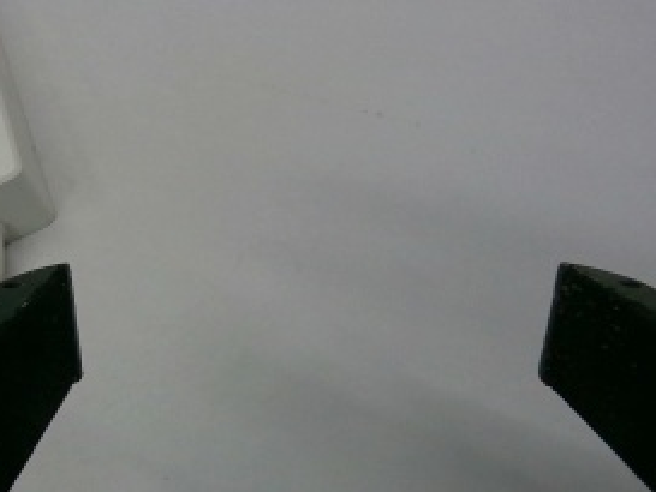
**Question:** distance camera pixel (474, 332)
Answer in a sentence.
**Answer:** It's about 141 mm away.

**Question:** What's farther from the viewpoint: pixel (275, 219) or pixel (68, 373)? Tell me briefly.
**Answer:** Probably pixel (275, 219).

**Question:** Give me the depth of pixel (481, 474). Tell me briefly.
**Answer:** 120 mm or so.

